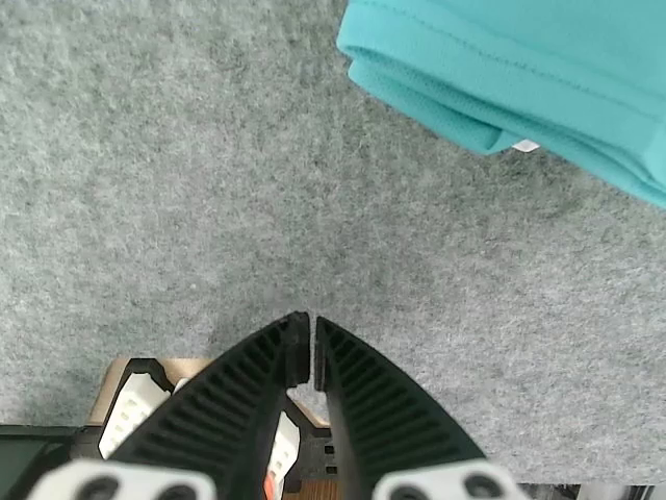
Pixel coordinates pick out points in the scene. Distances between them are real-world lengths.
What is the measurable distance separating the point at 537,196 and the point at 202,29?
150 millimetres

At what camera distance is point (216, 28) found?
176mm

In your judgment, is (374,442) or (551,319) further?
(551,319)

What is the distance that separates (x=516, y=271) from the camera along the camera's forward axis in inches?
8.55

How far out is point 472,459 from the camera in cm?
8.2

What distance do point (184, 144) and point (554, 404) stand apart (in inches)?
8.96

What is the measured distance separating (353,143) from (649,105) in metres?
0.10

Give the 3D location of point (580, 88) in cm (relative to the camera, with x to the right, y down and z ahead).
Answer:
(6.3, -4.3, 12.5)

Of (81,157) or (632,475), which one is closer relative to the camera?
(81,157)

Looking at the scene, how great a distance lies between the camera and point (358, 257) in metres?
0.22

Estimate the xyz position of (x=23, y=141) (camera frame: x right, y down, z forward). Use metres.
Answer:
(-0.135, -0.046, 0.199)

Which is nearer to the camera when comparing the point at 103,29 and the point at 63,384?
the point at 103,29

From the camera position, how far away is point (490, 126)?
136 millimetres

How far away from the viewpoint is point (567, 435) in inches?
10.39

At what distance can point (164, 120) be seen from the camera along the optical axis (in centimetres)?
19.2

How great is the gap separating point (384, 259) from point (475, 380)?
3.42 inches

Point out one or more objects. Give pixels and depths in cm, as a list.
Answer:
- folded teal shirt (520, 73): 12.6 cm

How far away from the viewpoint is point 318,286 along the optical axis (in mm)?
225
